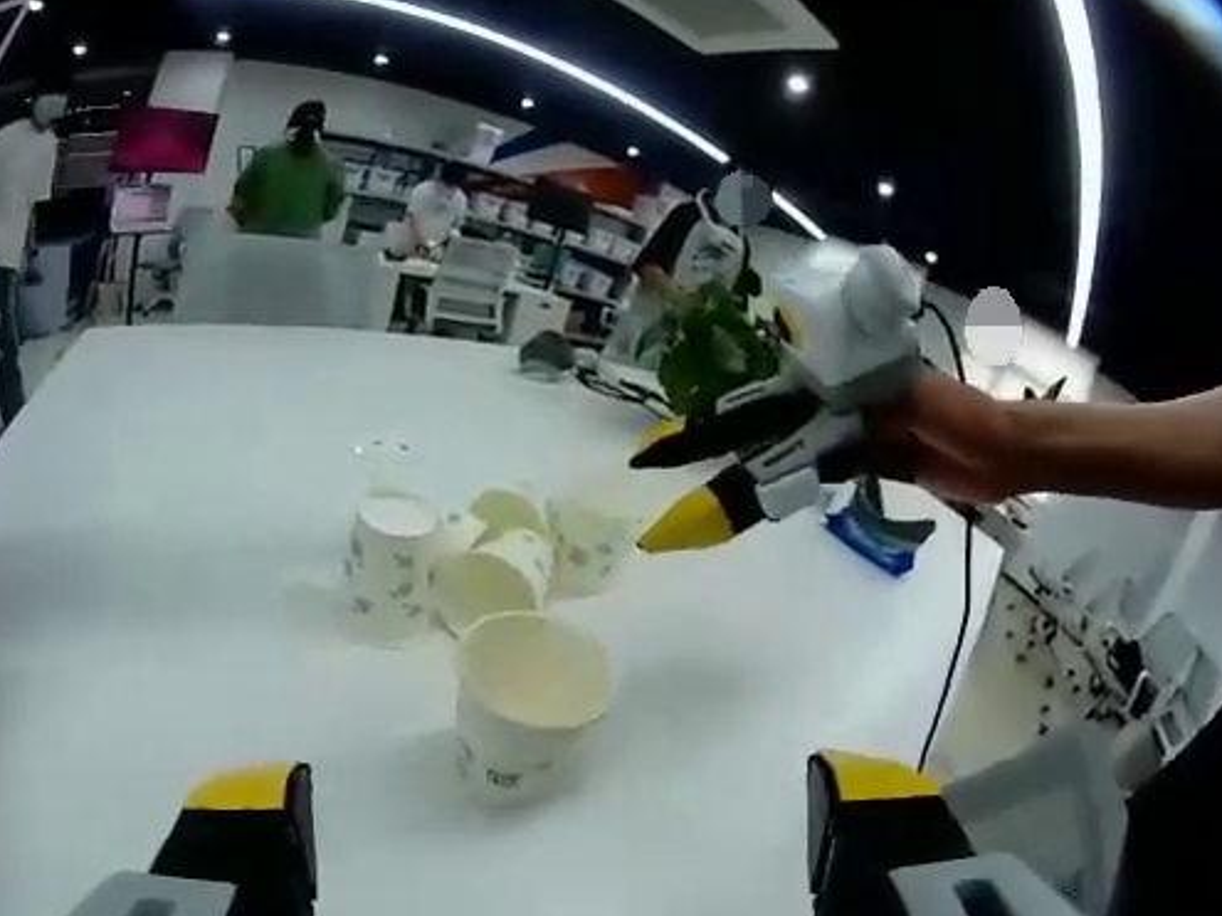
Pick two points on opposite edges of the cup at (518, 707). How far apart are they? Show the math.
Physical size ≈ 6.9 cm
Opposite edges: (457, 707), (606, 707)
Size in pixels = 606 − 457 = 149 px
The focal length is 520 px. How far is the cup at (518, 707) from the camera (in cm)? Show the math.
Distance from the camera = focal length × physical size ÷ size in pixels = 520 × 6.9 ÷ 149 = 24.1 cm
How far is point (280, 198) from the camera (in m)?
1.562
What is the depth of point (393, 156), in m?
3.376
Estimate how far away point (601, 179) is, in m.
4.753
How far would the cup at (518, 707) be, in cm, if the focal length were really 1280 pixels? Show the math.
Distance from the camera = focal length × physical size ÷ size in pixels = 1280 × 6.9 ÷ 149 = 59.3 cm
